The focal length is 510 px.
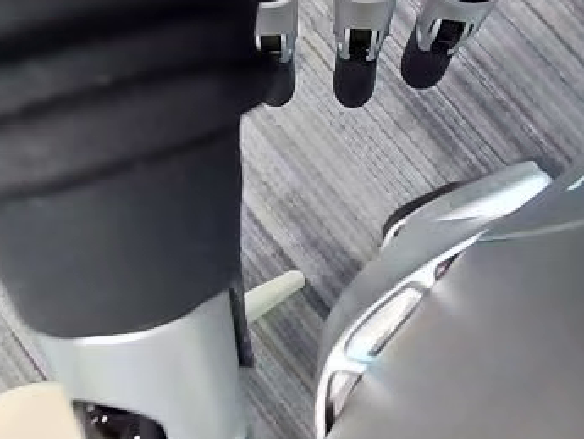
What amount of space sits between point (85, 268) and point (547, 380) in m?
0.07

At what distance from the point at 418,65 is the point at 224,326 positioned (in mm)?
137

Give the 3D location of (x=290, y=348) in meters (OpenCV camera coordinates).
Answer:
(-0.001, 0.156, 0.617)

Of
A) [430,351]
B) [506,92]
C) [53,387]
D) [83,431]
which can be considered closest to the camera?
[83,431]

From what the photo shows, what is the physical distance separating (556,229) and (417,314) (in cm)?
3.5

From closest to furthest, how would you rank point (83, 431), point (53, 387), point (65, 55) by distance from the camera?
point (65, 55), point (83, 431), point (53, 387)

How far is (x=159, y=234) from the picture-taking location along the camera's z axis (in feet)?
0.21

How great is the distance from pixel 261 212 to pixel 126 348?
1.837 ft

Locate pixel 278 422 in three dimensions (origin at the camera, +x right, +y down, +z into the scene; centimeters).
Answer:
(-1.6, 24.8, 62.0)

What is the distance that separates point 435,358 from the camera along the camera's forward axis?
4.12 inches

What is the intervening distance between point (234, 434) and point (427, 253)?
0.08 m

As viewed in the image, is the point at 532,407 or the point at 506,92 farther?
the point at 506,92

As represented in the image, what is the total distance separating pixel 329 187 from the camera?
0.61 m

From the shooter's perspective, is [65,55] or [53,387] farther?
[53,387]

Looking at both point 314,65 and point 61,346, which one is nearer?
point 61,346

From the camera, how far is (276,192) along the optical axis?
2.041 ft

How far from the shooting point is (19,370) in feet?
2.35

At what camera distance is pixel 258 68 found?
6.4 cm

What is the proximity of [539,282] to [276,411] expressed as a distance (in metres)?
0.57

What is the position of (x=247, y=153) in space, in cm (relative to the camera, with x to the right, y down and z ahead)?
(-5.4, -8.2, 63.1)

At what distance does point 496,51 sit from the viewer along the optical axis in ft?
1.86

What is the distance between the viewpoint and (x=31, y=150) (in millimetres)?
55

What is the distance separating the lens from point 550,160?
0.55 metres
